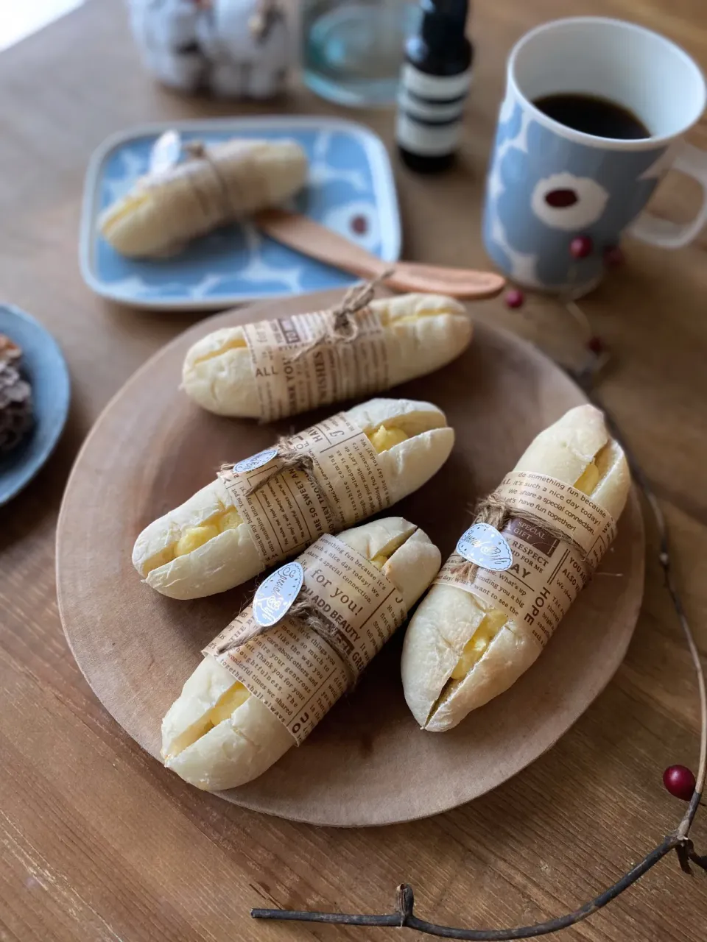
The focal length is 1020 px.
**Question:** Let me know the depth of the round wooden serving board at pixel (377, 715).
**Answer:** 0.35 m

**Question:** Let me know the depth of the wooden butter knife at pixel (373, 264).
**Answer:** 0.45 m

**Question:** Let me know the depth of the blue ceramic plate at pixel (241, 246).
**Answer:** 0.47 m

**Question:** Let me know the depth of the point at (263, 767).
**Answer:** 0.33 m

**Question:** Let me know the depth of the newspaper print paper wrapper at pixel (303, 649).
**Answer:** 0.33 m

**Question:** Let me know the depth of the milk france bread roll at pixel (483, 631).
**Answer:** 0.34 m

